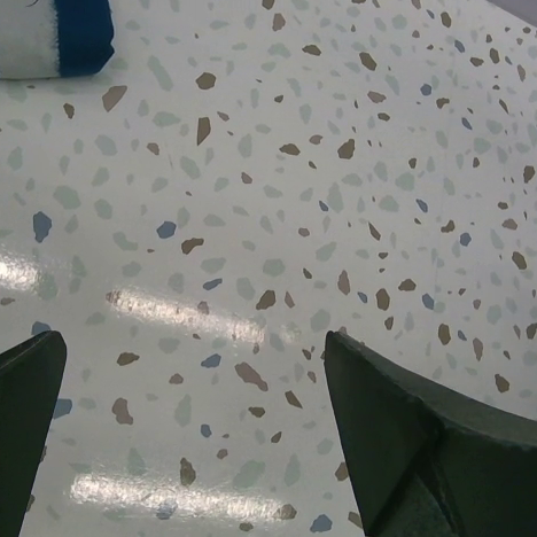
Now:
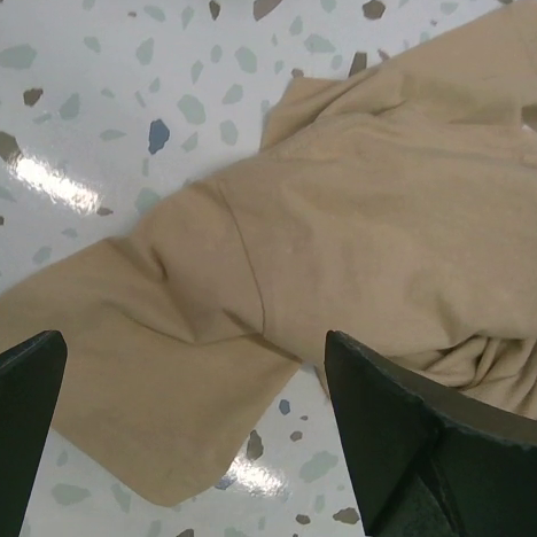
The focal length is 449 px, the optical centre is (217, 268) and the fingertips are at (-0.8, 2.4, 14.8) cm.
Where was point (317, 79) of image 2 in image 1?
[170, 147]
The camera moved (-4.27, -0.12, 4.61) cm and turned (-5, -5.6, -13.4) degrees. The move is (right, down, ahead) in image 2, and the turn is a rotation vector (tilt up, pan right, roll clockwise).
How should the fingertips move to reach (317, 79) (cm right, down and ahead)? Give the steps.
Same point in image 1: (170, 147)
Lens distortion: small
Without the rotation = (170, 147) rotated by (5, 5.6, 13.4) degrees = (248, 102)
Parallax in x = 248 - 317 = -69 px
Pixels from centre = 248 - 217 = 31 px
Depth = (focal length · move right - pixels from centre · move ahead) / parallax = (449 · (-4.27) - 31 · 4.61) / (-69) = (-1917.23 - 142.91) / (-69) = -2060.14 / (-69) = 29.9 cm
Right of the camera = (x - centre x) · depth / focal length = (317 - 217) · 29.9 / 449 = 6.7 cm
Down from the camera = (y - centre y) · depth / focal length = (79 - 268) · 29.9 / 449 = -12.6 cm
Offset = (right, down, depth) - fingertips = (6.7, -12.6, 29.9) - (-0.8, 2.4, 14.8) = (7.5, -15.0, 15.1) cm
Would the fingertips close on that exact spot? no
